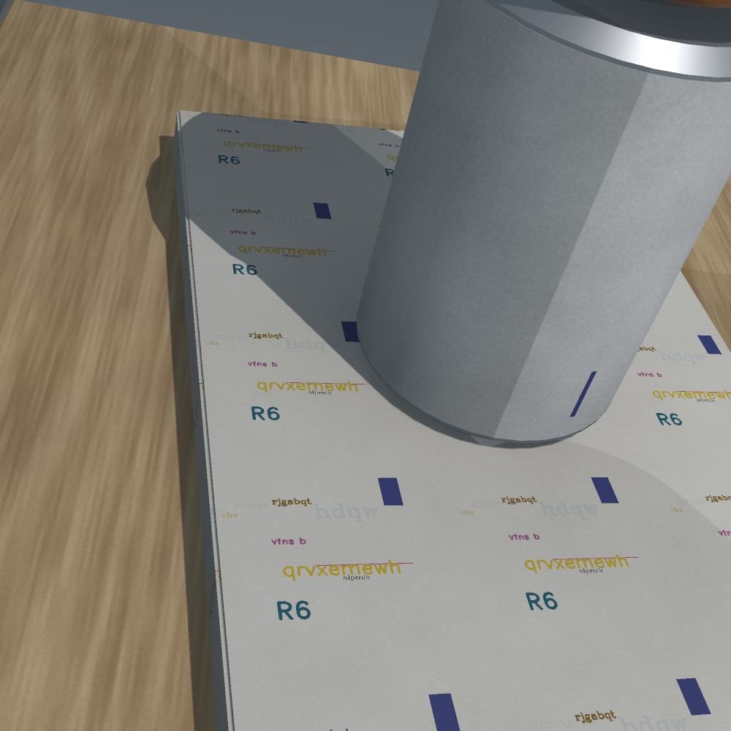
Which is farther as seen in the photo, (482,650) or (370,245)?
(370,245)

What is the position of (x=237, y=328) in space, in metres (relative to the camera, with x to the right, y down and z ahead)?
(-0.034, -0.010, 0.272)

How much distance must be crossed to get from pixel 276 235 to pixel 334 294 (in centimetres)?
3.0

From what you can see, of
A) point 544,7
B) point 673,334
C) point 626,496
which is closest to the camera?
point 544,7

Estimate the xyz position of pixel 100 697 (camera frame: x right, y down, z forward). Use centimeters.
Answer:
(-5.4, 6.7, 20.7)

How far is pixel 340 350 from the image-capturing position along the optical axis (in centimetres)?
27.5

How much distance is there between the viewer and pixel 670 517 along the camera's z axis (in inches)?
10.03

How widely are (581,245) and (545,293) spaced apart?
0.014m

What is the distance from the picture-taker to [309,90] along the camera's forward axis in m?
0.408

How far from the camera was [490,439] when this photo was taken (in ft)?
0.858

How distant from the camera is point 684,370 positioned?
29.9cm

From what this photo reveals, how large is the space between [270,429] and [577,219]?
0.293 ft

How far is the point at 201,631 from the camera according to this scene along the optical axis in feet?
0.732

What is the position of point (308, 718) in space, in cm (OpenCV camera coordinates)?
(-1.1, 6.8, 19.6)

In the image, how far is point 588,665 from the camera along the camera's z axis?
0.218m

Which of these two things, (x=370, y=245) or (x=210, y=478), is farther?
(x=370, y=245)

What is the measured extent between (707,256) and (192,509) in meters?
0.227

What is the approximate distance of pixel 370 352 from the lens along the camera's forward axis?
265mm

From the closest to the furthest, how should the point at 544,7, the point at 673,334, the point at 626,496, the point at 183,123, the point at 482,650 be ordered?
the point at 544,7 → the point at 482,650 → the point at 626,496 → the point at 673,334 → the point at 183,123

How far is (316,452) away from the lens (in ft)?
0.808

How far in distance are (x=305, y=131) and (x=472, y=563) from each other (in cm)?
18.0

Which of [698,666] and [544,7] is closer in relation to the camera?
[544,7]

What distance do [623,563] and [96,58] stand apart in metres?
0.276
